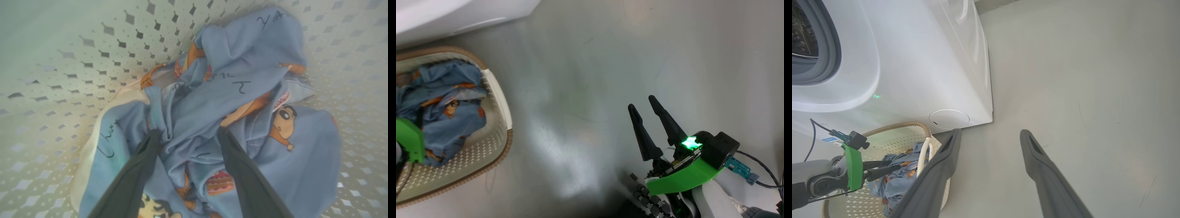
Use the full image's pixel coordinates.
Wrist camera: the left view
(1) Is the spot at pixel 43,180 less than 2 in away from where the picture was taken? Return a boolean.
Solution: False
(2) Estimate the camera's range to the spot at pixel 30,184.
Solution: It's roughly 3.7 in from the lens.
